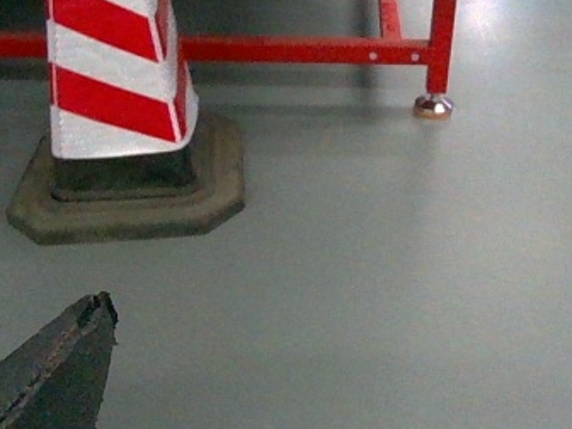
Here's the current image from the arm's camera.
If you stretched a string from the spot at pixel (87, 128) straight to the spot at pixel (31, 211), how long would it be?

The spot at pixel (87, 128) and the spot at pixel (31, 211) sit about 0.160 metres from each other.

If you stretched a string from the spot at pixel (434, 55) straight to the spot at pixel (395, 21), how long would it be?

The spot at pixel (434, 55) and the spot at pixel (395, 21) sit about 0.170 metres from each other.

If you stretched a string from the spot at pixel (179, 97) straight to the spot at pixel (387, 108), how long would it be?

The spot at pixel (179, 97) and the spot at pixel (387, 108) sit about 0.498 metres from each other.

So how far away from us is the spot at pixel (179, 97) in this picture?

The camera's distance to the spot at pixel (179, 97) comes out to 1.069 metres.

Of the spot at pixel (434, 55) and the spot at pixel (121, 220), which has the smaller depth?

Looking at the spot at pixel (434, 55) and the spot at pixel (121, 220), the camera sits closer to the spot at pixel (121, 220).

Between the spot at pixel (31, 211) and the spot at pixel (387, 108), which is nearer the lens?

In the comparison between the spot at pixel (387, 108) and the spot at pixel (31, 211), the closer to the camera is the spot at pixel (31, 211).

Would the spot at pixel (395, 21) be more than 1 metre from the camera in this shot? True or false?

True.

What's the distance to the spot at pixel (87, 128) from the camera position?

The depth of the spot at pixel (87, 128) is 1.035 metres.

